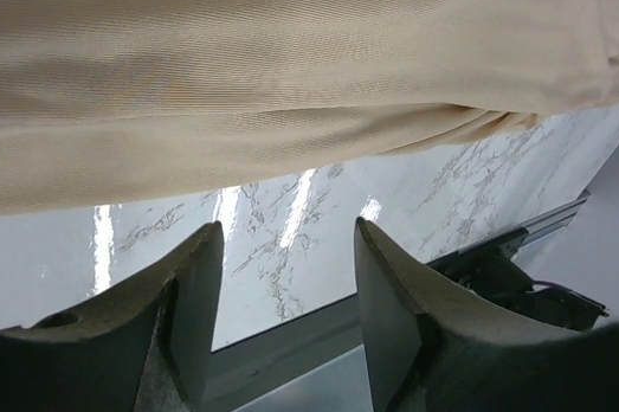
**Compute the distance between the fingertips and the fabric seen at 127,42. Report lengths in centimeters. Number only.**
8.1

